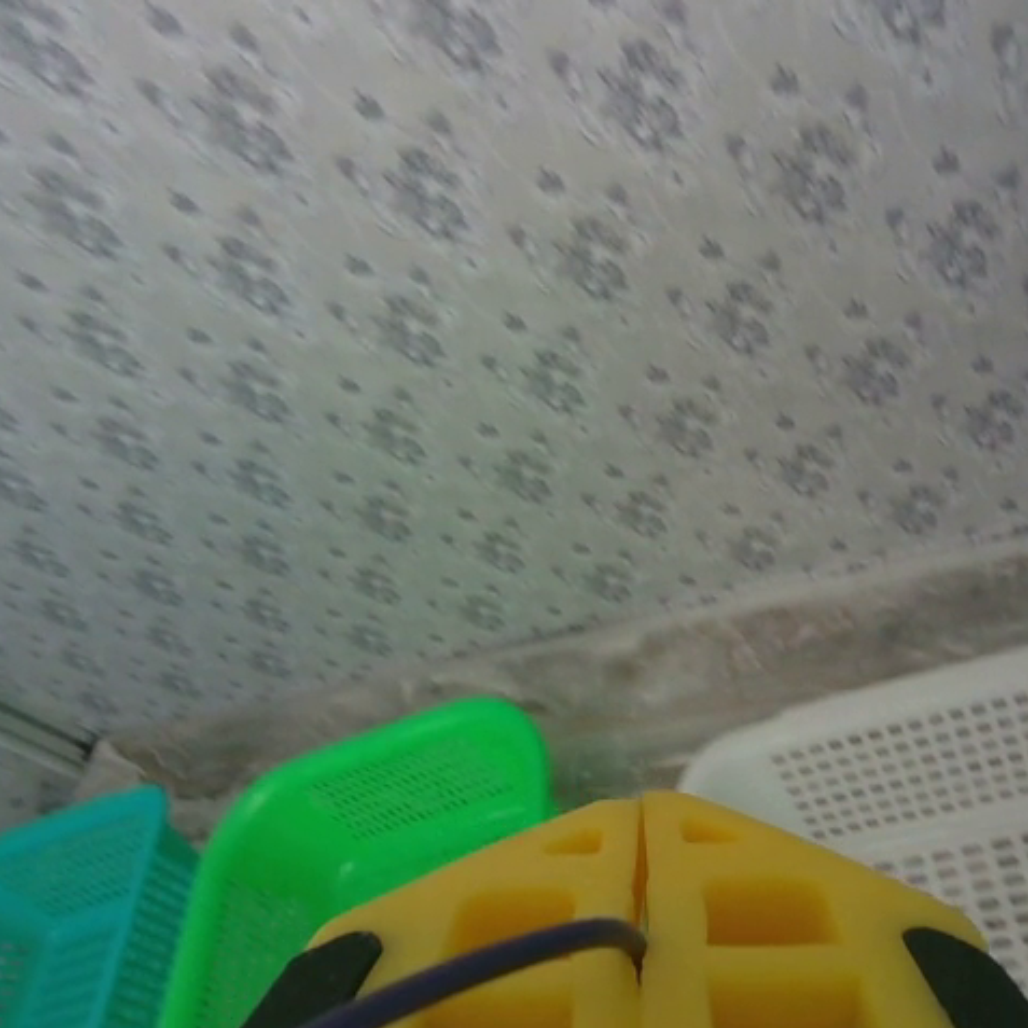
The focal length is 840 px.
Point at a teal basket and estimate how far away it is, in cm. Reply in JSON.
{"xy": [59, 914], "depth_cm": 70.8}
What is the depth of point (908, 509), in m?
0.568
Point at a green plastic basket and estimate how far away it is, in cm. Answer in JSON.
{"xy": [376, 809], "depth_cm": 59.9}
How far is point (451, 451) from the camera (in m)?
0.544
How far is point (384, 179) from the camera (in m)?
0.403
